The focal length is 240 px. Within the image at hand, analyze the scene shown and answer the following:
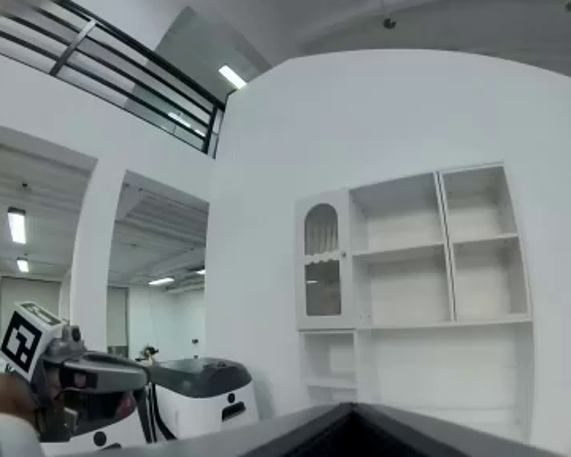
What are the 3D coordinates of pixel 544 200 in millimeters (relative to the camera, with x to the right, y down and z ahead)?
(1177, -225, 732)

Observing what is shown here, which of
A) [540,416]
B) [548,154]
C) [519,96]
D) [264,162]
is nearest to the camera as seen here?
[540,416]

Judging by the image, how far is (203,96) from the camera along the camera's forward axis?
2702mm

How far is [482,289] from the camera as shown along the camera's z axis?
2.625 ft

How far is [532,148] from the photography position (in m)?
0.836

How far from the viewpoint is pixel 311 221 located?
1.179 meters

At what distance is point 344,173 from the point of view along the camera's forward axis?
1429 millimetres

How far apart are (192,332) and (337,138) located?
481.1 cm

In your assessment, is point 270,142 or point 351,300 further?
point 270,142

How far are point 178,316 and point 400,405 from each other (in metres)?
5.369

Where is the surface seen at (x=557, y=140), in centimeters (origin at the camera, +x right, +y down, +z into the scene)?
(133.4, -59.6, 76.0)

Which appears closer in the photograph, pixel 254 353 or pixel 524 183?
pixel 524 183

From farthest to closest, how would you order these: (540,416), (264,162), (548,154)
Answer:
(264,162), (548,154), (540,416)

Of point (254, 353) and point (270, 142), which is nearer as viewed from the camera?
point (254, 353)

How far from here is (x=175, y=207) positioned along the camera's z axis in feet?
7.844

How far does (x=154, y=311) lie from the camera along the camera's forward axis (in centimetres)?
575.2

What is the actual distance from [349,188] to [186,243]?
2939mm

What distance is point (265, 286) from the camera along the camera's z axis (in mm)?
1551

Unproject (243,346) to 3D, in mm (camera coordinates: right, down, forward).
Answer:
(-321, 779, 1550)

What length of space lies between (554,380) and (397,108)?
1730 mm

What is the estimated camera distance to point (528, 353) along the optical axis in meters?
0.490

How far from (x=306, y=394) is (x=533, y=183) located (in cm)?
153.2

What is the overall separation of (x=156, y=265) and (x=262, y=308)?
13.733 feet
